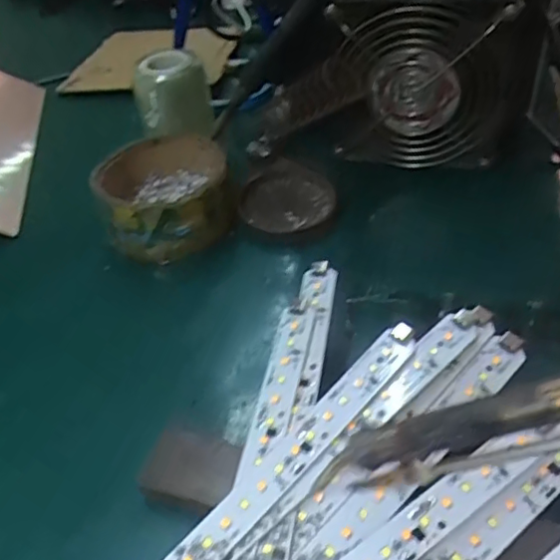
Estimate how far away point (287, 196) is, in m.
0.39
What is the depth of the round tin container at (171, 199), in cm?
39.3
